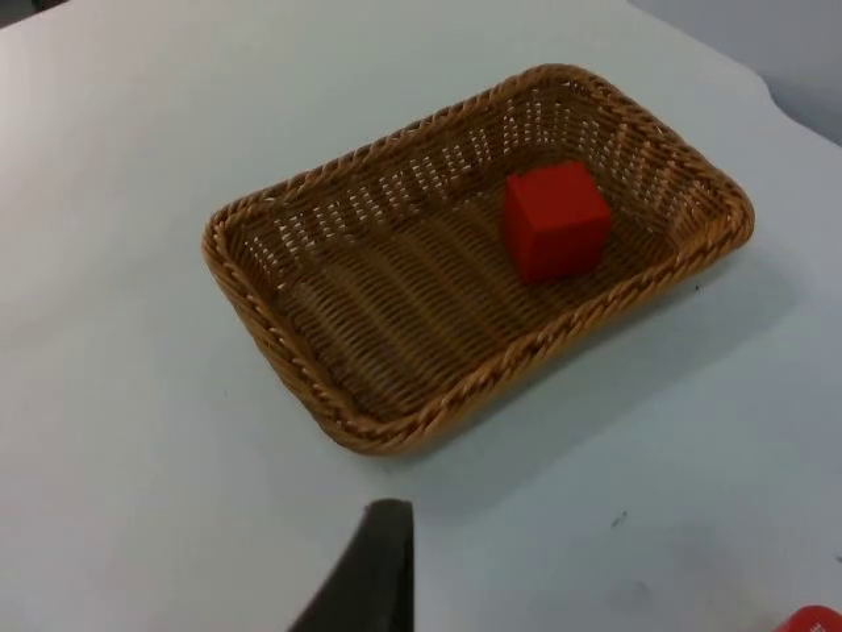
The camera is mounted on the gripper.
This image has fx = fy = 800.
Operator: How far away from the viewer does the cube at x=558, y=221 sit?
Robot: 18.3 inches.
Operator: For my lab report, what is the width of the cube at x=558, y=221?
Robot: 2.6 inches.
